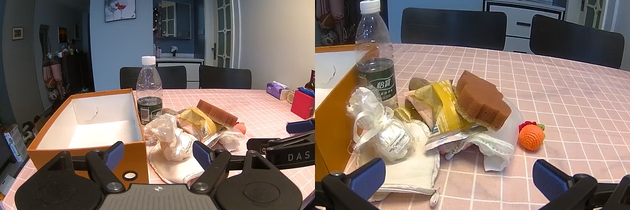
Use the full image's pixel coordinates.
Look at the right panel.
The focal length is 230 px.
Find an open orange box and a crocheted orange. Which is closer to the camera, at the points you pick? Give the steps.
Open orange box: at (320, 126), depth ≈ 25.0 cm
Crocheted orange: at (531, 137), depth ≈ 34.8 cm
Compare the depths: 25.0 < 34.8
Answer: open orange box
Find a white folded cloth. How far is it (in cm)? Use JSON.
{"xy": [408, 169], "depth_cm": 29.7}
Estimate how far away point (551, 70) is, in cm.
65.8
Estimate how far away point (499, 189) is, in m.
0.298
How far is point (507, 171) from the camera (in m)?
0.327
